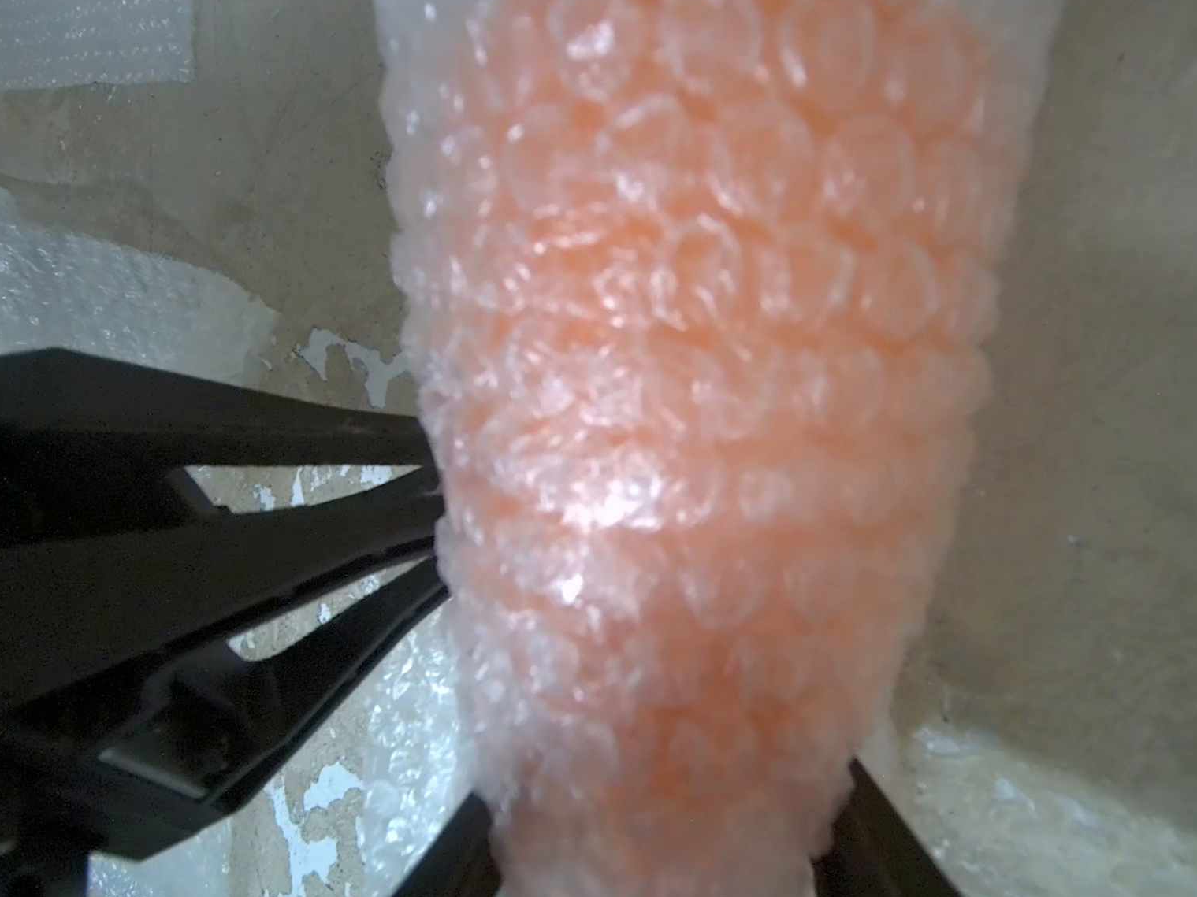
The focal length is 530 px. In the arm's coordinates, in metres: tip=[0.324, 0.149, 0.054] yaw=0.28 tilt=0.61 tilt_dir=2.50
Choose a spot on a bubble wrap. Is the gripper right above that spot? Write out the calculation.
Bubble wrap: at (90, 37)
Where the gripper would land: (742, 665)
Offset right in the image: about -0.314 m
Offset up in the image: about 0.232 m
Image right, in the arm's axes = (cos(yaw), sin(yaw)) = (cos(0.28), sin(0.28)) = (0.961, 0.276)
Image up, in the arm's axes = (-sin(yaw), cos(yaw)) = (-0.276, 0.961)
Move = offset right * image right + offset up * image up = -0.314 * (0.961, 0.276) + 0.232 * (-0.276, 0.961) = (-0.366, 0.136) m
New position = tip + move = (0.324, 0.149) + (-0.366, 0.136) = (-0.042, 0.285) m
Length of the move = sqrt((-0.366)^2 + 0.136^2) = 0.390 m
Lined up (within 0.02 m)? 0.390 >= 0.02, so no
